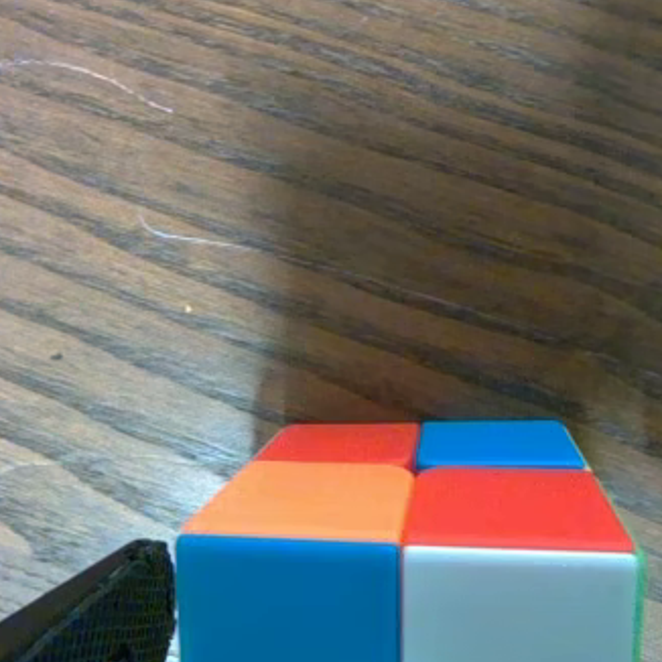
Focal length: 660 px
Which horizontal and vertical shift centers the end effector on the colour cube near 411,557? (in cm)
0.1 right, 2.1 up
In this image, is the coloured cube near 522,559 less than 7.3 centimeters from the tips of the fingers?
Yes.
